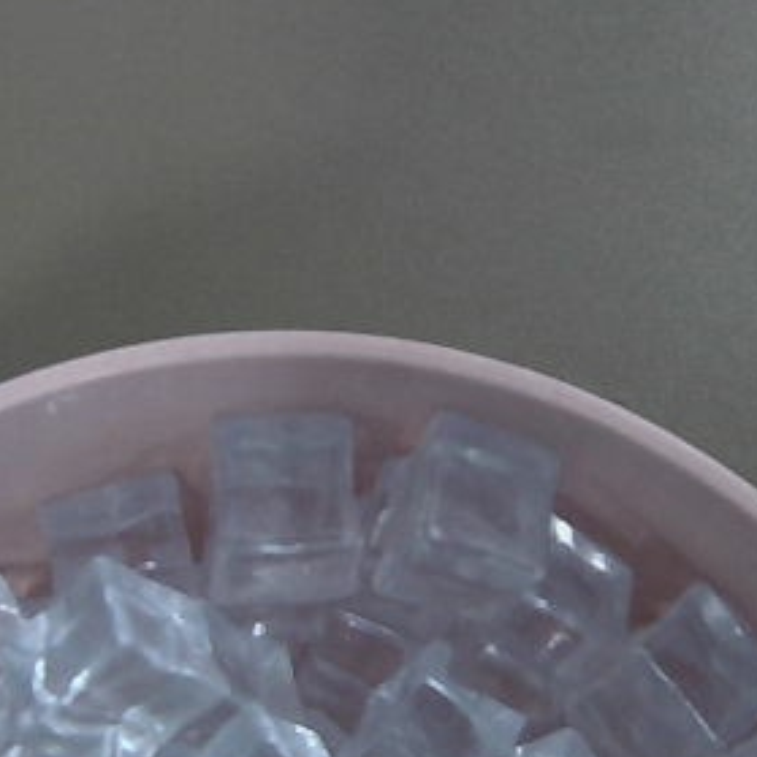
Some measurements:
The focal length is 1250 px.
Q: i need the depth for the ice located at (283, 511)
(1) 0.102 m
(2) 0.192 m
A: 2
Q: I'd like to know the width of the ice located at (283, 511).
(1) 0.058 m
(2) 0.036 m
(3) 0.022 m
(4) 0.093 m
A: 3
